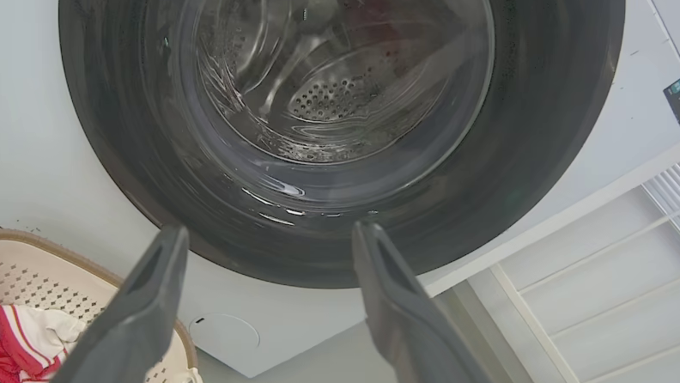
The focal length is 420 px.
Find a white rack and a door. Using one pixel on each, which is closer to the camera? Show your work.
White rack: at (678, 274), depth ≈ 149.9 cm
Door: at (118, 84), depth ≈ 41.2 cm
Depths: 41.2 < 149.9
Closer to the camera: door
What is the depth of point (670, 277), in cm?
151.9
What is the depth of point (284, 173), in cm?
52.1
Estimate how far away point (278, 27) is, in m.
0.432
